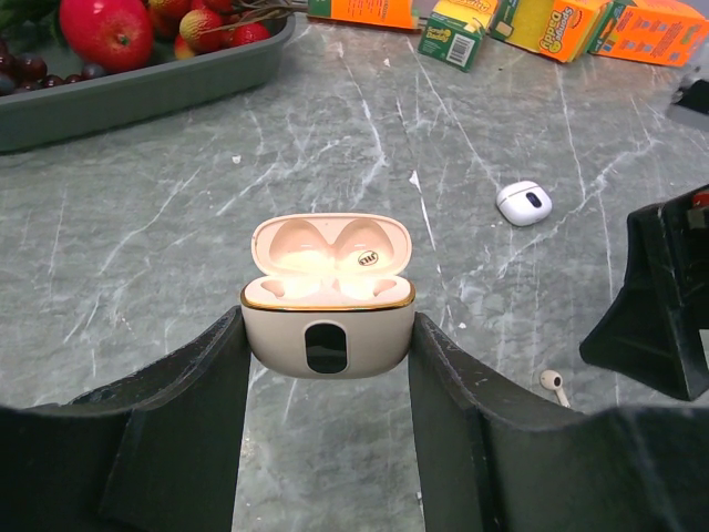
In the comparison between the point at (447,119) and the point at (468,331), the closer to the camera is the point at (468,331).
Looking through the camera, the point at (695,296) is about 21 centimeters away.
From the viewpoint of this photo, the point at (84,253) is 34 centimeters away.
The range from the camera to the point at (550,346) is 37 centimeters.
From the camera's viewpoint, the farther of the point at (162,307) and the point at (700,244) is the point at (162,307).
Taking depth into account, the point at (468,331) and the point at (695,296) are 17 centimeters apart.
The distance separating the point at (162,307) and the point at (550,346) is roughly 32 centimeters.
